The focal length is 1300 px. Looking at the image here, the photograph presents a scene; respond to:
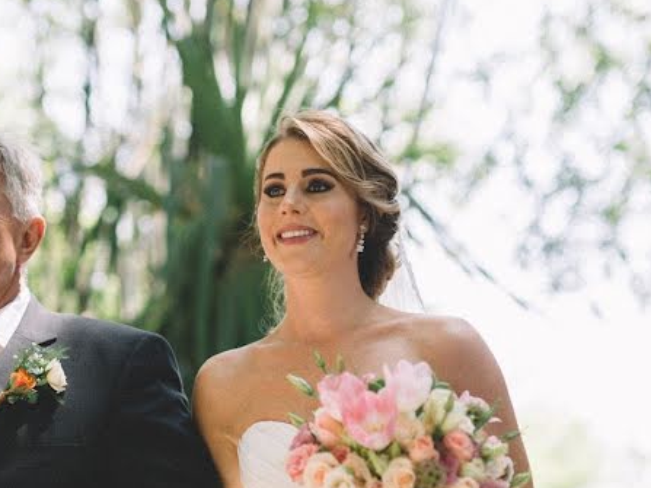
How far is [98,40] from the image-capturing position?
905 centimetres

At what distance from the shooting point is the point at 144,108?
29.7 feet

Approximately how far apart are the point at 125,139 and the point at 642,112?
3.89 m

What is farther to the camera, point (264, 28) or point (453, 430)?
point (264, 28)

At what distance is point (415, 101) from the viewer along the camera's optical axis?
438 inches

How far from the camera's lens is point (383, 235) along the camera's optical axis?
357cm

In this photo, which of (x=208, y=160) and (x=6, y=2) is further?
(x=6, y=2)

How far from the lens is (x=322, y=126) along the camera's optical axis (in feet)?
11.4

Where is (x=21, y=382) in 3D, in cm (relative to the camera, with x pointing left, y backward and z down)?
(70, -296, 32)

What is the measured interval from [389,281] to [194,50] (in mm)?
3134

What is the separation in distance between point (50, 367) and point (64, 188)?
6.04m

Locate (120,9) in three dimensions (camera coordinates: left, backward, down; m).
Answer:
(1.59, -10.11, -1.82)

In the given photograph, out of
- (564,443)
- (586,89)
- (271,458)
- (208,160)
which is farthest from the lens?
(564,443)

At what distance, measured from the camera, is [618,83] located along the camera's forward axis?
1003cm

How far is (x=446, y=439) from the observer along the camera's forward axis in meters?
2.59

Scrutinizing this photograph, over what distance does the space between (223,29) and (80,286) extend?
6.07 feet

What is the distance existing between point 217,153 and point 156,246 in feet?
6.25

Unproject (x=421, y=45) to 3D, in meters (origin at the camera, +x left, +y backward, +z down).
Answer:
(-0.73, -10.02, -1.50)

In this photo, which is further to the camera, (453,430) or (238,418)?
(238,418)

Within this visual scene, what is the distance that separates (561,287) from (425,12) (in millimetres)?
2309

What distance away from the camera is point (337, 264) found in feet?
11.2

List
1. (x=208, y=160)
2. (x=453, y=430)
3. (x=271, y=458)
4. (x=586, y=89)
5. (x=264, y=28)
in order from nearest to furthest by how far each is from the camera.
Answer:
(x=453, y=430), (x=271, y=458), (x=208, y=160), (x=264, y=28), (x=586, y=89)

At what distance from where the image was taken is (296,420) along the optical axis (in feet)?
9.07
